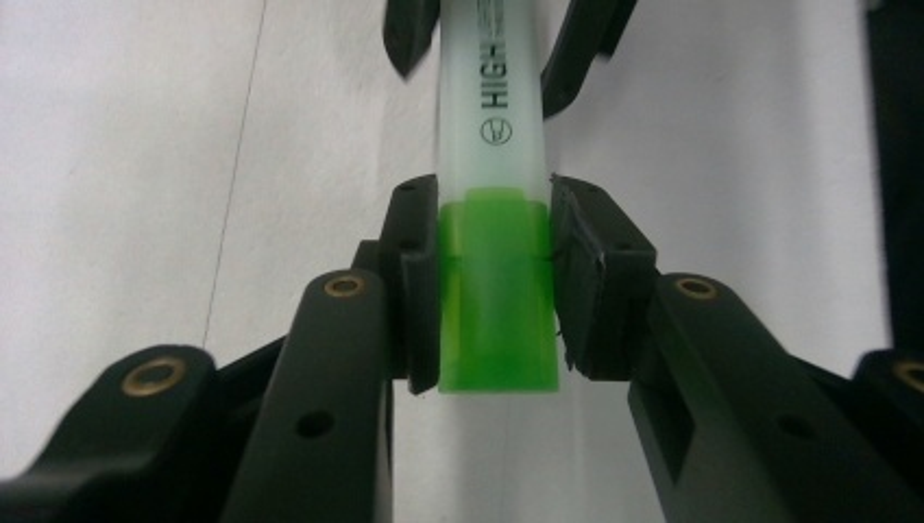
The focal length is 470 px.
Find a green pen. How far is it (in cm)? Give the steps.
Location: (495, 264)
Endpoints: (440, 196), (545, 195)
Size in the image = √((545 - 440)² + (196 - 195)²) = 105 px
Real size ≈ 2.0 cm
Depth = focal length × real size / size in the image = 470 × 2.0 / 105 = 9.0 cm
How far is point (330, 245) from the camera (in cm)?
14.6
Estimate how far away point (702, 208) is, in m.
0.146
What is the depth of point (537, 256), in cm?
9.1
